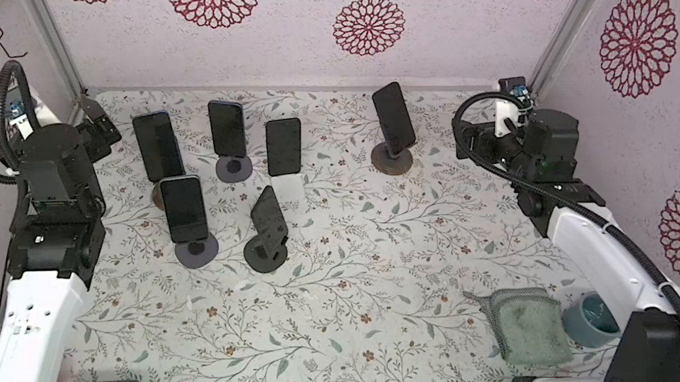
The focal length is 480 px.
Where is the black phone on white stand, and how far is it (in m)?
(281, 131), 0.960 m
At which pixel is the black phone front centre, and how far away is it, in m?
(269, 219), 0.875 m
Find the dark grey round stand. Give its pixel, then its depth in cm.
(264, 254), 88.6 cm
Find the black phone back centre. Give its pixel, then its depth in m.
(229, 132), 0.996 m
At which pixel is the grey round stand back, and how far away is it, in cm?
(233, 170), 108.4 cm
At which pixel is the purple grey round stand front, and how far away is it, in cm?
(194, 254), 95.2 cm
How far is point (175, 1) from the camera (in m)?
1.086
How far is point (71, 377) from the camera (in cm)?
81.2
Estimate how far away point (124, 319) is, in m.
0.872
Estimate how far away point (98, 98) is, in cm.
123.6
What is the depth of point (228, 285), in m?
0.917
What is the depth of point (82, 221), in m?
0.548
